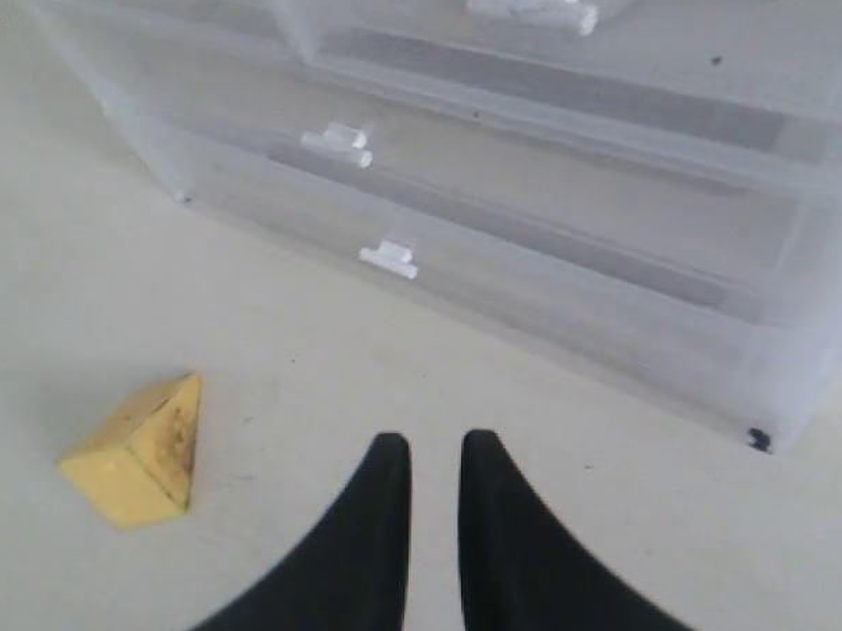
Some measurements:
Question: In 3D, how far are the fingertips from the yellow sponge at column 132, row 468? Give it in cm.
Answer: 20.4 centimetres

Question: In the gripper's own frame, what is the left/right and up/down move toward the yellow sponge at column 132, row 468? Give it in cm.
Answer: left: 12.1 centimetres and down: 9.1 centimetres

